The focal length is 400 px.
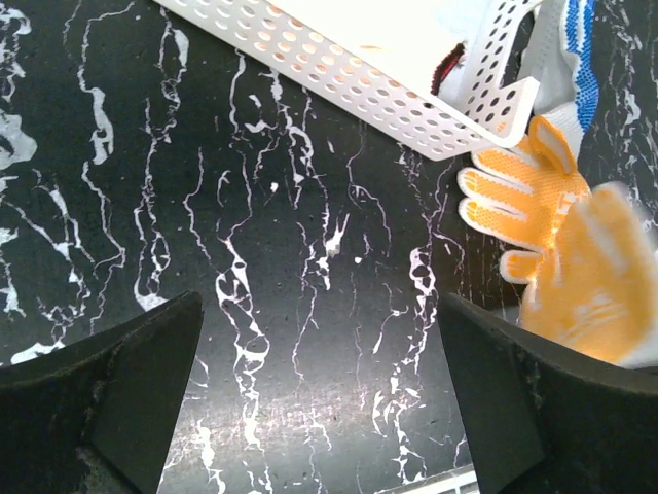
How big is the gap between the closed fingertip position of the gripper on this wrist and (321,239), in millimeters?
179

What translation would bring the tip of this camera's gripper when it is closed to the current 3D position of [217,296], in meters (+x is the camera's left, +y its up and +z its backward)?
(0.075, -0.015, -0.147)

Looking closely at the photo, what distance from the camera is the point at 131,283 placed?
0.28 m

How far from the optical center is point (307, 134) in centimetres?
32.5

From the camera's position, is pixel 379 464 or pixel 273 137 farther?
pixel 379 464

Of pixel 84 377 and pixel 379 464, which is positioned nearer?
pixel 84 377

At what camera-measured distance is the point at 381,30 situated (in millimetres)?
329

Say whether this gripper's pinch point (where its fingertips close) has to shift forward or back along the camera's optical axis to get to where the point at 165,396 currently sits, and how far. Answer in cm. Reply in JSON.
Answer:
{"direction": "back", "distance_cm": 3.5}

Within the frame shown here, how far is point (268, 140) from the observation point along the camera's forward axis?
314 mm

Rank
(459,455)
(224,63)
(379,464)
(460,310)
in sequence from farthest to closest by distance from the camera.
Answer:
(459,455) > (379,464) > (224,63) > (460,310)

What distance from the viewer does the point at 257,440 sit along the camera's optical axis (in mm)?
302

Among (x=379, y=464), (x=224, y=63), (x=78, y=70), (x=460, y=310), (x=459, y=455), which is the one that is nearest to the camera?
(x=460, y=310)

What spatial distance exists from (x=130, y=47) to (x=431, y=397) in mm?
366

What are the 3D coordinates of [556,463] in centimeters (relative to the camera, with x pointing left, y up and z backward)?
(-4.4, -3.9, -7.4)

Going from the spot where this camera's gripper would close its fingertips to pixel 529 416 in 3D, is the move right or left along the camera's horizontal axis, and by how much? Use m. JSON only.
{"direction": "right", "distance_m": 0.044}

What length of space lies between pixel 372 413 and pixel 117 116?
299 mm

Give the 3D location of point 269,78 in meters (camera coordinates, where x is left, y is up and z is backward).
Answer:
(0.040, 0.135, -0.316)

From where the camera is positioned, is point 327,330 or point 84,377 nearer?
point 84,377

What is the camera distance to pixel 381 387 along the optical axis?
340mm

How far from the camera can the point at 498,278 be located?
38.6cm

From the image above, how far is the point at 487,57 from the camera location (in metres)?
0.36

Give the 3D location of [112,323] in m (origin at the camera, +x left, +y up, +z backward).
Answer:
(0.141, -0.049, -0.271)

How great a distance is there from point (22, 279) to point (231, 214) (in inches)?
5.53

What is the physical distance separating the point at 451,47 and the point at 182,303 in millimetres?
323

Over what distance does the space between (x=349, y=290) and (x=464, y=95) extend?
0.21 meters

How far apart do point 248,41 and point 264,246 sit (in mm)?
150

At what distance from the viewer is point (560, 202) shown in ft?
1.33
